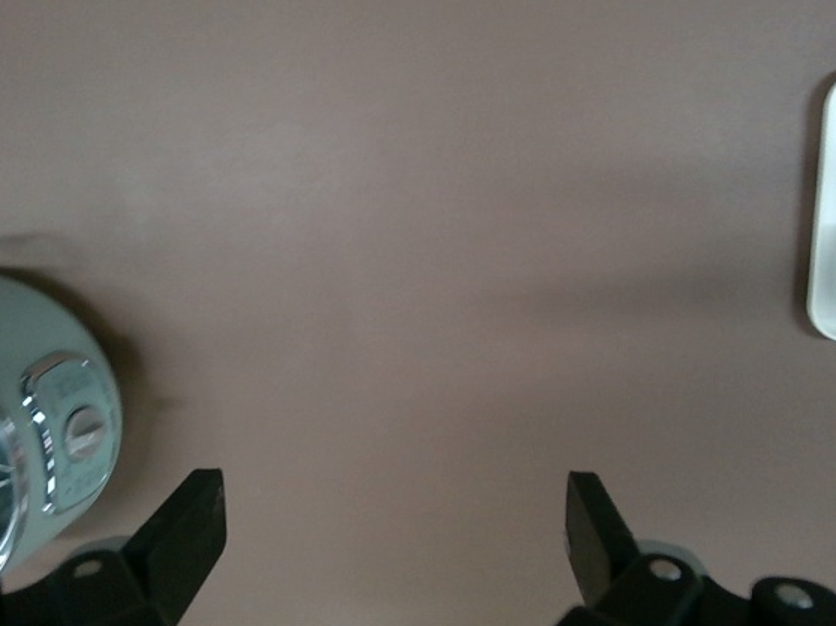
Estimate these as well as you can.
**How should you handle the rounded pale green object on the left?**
Grip it gently, avoiding the knob

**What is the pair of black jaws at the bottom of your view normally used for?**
Gripping and picking up objects

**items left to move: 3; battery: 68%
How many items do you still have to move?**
I have 3 items left to move.

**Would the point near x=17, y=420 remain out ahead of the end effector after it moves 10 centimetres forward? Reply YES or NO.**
YES

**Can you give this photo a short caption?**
Open gripper above a mostly bare surface

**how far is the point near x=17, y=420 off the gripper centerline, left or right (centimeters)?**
27.7 centimetres to the left

